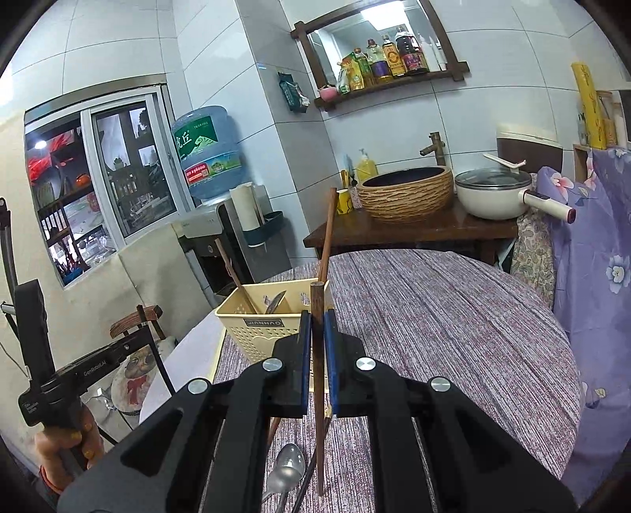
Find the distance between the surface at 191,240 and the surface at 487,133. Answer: About 55.7 in.
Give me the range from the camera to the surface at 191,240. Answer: About 39.1 in.
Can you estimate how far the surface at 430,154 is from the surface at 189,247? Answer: About 47.1 in.
